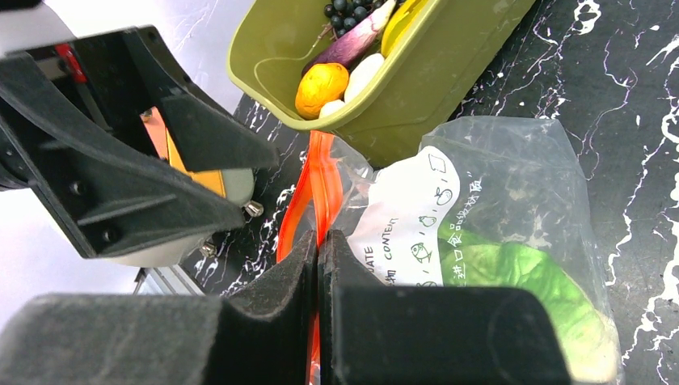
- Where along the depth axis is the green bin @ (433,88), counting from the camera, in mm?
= 345
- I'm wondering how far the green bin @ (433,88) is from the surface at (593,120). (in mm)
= 157
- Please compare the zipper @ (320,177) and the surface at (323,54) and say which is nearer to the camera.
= zipper @ (320,177)
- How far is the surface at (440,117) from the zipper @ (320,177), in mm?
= 283
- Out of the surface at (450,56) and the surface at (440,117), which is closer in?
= surface at (450,56)
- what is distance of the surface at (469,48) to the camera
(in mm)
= 346
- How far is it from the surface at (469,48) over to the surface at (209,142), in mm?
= 264
